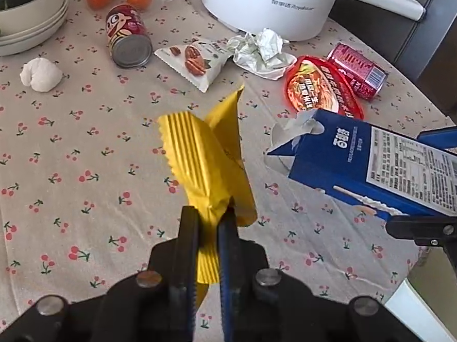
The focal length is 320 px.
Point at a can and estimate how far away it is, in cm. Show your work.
Location: (130, 45)
Edge pixels: (107, 43), (146, 30)
Size in the image = √((146 - 107)² + (43 - 30)²) = 41 px
Physical size ≈ 4.8 cm
Depth = focal length × physical size / size in the image = 320 × 4.8 / 41 = 37.5 cm
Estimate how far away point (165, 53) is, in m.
0.37
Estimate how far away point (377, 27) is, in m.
0.63
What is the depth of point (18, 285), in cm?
19.4
